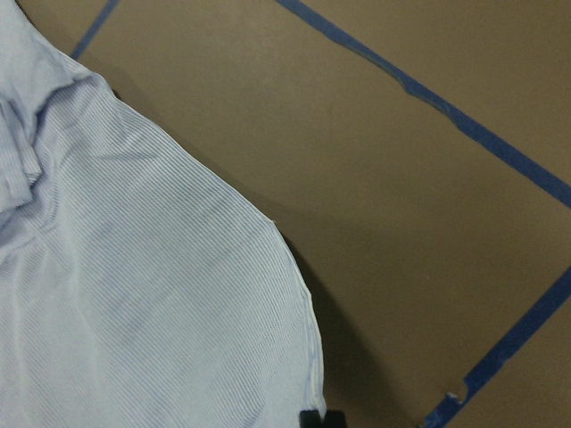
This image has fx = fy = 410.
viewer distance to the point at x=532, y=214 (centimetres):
23.7
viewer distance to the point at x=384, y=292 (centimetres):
25.7
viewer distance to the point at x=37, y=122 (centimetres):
35.4
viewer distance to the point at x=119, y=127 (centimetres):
33.4
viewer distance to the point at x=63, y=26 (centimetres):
37.5
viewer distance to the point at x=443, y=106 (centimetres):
26.0
